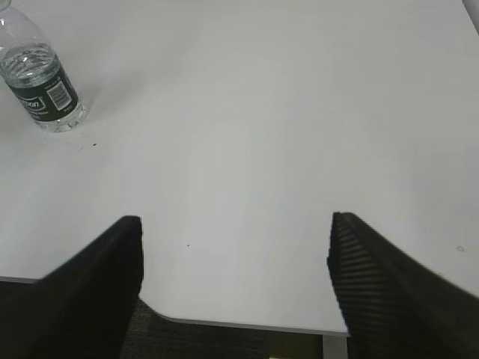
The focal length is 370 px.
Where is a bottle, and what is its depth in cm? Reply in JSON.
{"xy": [40, 78], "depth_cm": 39.5}
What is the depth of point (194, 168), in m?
0.421
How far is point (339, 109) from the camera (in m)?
0.470
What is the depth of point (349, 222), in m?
0.108
